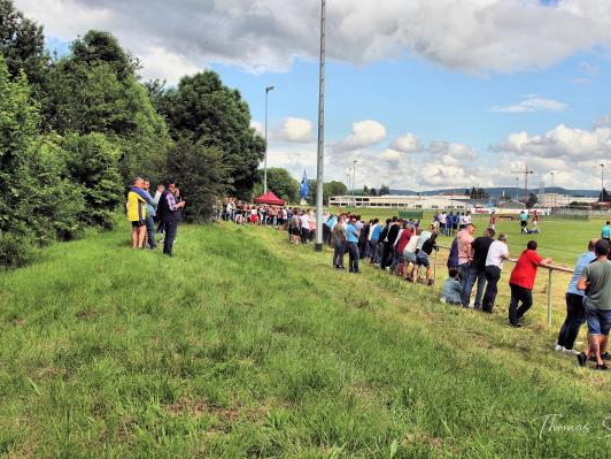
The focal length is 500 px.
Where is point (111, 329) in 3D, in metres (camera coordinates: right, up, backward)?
(-2.22, -1.15, -5.86)

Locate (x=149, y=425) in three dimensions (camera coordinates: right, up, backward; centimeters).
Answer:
(-111, -140, -364)

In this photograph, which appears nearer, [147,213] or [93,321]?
[93,321]

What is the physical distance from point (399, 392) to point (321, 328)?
2271mm

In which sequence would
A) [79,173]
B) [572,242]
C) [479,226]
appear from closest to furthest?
[79,173] → [572,242] → [479,226]

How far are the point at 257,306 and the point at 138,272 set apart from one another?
254 cm

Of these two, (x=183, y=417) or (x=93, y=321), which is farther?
(x=93, y=321)

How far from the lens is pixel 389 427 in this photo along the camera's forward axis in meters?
3.63

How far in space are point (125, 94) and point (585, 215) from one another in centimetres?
6810

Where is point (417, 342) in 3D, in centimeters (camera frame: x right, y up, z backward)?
(145, -146, -649)

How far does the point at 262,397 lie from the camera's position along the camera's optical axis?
4.20m

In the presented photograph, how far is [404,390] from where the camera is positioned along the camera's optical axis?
437 cm

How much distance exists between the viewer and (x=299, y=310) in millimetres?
7526

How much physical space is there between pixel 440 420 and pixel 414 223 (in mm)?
13231

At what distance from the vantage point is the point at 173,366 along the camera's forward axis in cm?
475

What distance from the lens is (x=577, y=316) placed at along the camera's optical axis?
8036 millimetres

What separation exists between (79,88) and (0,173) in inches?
877

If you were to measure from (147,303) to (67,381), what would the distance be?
2.66 m

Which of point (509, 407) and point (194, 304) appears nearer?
point (509, 407)

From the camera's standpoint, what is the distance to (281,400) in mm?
4160

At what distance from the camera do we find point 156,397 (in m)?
4.05

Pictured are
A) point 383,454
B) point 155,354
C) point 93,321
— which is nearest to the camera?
point 383,454

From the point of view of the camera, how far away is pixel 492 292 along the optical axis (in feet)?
36.1
